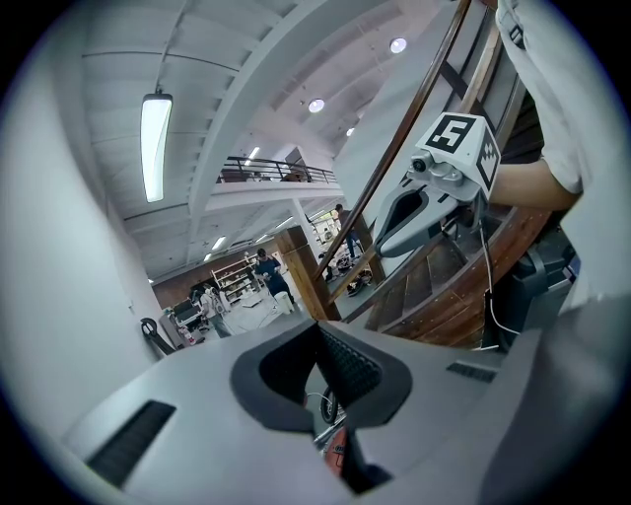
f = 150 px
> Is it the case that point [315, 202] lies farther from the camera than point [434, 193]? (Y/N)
Y.
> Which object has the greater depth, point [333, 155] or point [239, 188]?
Point [333, 155].
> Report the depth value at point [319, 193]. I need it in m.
~5.0 m.
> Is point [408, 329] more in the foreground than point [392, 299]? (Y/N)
Y.
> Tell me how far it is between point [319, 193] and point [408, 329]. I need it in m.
~4.9 m.
